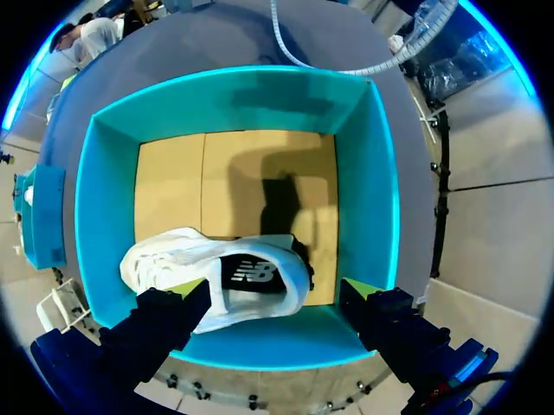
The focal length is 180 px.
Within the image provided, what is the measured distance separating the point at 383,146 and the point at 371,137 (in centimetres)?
2.4

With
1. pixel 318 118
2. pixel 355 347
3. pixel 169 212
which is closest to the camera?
pixel 355 347

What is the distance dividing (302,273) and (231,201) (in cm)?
15.4

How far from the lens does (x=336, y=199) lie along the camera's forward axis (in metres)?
0.271

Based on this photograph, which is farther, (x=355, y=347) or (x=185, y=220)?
(x=185, y=220)

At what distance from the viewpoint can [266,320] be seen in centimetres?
22.0

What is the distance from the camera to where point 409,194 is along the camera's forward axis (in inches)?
10.91

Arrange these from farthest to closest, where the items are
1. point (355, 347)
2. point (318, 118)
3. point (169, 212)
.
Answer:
1. point (169, 212)
2. point (318, 118)
3. point (355, 347)

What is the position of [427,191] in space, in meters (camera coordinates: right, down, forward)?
(0.311, -0.041, 0.278)

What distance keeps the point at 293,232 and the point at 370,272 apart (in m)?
0.129

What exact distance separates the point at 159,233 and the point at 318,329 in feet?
0.930

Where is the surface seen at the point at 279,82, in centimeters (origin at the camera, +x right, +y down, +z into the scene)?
(0.4, -13.4, 15.5)

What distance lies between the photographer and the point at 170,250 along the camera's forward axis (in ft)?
0.670

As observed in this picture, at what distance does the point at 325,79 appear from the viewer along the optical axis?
0.479ft

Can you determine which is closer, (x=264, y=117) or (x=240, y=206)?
(x=264, y=117)

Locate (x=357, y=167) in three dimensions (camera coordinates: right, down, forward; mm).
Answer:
(100, -54, 202)

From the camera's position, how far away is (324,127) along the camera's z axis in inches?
9.97

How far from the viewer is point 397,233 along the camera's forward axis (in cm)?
13.5

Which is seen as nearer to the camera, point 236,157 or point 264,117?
point 264,117

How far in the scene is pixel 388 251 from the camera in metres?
0.139

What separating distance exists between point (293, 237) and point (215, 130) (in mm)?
210

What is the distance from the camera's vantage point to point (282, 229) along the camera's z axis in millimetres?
268

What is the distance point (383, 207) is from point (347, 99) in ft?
0.428
